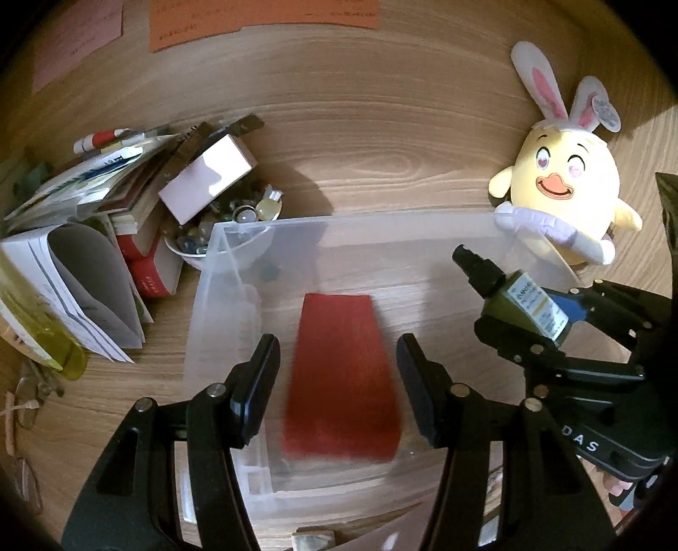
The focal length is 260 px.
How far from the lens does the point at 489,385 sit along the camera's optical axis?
0.526 ft

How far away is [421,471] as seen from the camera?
0.122 m

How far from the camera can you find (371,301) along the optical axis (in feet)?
0.698

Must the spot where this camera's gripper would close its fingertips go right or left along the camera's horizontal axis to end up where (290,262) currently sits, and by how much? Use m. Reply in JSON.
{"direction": "left", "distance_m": 0.034}

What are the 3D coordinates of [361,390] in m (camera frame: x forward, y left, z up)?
(0.141, -0.013, -0.068)

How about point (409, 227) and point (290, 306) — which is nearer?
point (409, 227)

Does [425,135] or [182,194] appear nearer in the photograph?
[182,194]

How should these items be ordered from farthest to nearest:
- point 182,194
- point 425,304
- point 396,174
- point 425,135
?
point 396,174, point 425,135, point 425,304, point 182,194

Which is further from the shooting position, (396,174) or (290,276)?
(396,174)

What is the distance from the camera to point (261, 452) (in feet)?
0.409

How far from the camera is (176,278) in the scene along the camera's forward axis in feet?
0.666

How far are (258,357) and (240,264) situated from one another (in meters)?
0.098

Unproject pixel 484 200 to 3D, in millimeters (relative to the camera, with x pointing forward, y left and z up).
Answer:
(328, -213, 107)

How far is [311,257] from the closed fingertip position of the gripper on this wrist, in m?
0.074

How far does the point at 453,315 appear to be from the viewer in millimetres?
206

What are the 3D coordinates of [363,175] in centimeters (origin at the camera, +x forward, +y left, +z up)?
(27.3, -2.7, 10.9)

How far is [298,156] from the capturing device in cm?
24.2

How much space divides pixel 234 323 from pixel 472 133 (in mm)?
319

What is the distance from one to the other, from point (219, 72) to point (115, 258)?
0.586 ft

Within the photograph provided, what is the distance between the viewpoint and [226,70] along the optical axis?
161 mm

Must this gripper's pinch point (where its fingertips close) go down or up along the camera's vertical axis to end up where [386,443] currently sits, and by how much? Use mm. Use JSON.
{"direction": "down", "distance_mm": 53}

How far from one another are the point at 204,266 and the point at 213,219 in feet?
0.236

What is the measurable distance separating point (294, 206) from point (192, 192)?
13.0 centimetres

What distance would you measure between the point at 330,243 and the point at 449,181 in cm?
21.4

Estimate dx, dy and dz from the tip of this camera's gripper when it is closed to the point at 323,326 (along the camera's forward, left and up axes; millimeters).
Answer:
(53, 10, -3)

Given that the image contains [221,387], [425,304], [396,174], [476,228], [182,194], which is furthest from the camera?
[396,174]

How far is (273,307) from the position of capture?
206 millimetres
